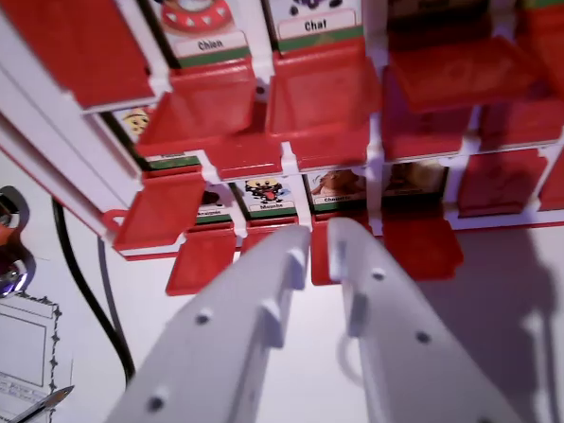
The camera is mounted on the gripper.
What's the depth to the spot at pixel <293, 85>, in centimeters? 8.6 cm from the camera.
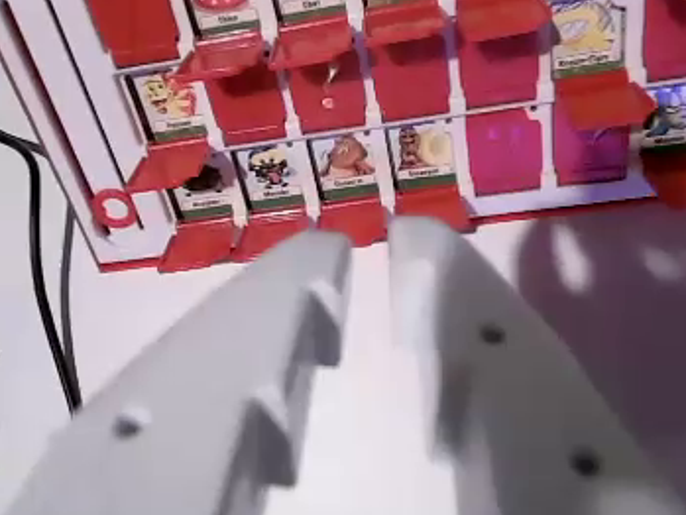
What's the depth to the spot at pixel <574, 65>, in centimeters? 24.3 cm from the camera.
